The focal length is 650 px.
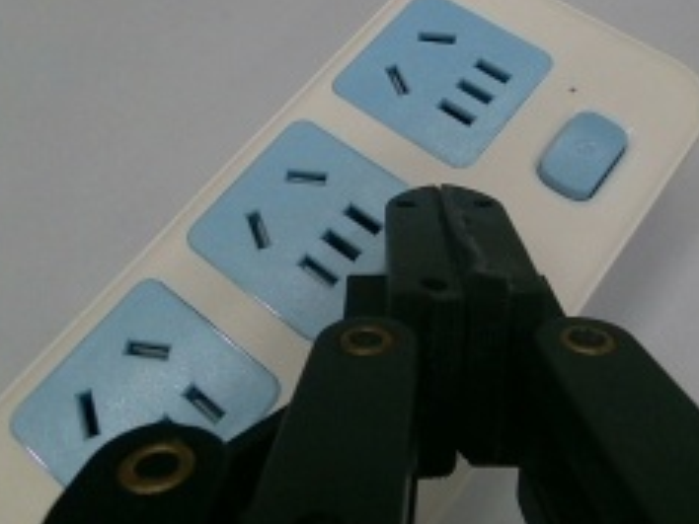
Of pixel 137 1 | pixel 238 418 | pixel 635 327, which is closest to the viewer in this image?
pixel 238 418

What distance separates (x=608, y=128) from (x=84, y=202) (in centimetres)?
12.2

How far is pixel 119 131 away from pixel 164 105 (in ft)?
0.04

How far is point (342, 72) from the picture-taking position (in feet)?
0.43

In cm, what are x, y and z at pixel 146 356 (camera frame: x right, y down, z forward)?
(-3.4, 1.6, 11.2)

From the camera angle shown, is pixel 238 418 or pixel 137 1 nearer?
pixel 238 418

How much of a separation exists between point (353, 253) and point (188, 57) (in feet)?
0.30

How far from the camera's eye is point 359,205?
119mm

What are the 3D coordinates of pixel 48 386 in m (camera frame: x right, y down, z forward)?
(-0.050, 0.021, 0.112)

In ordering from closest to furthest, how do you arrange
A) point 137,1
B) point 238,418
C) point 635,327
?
point 238,418
point 635,327
point 137,1

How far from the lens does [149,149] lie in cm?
16.5

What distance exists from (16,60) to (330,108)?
0.10m

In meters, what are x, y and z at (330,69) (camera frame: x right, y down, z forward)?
(-0.004, -0.040, 0.132)

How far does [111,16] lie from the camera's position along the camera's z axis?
183 mm

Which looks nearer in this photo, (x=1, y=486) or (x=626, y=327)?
(x=1, y=486)

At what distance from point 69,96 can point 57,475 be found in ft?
0.35

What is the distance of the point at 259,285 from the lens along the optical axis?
115 mm

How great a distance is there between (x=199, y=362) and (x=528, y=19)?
3.77 inches

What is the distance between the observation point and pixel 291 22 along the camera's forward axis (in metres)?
0.18

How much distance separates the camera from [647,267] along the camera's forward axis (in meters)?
0.14

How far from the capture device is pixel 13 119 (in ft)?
0.57

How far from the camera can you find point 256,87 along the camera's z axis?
0.17 metres
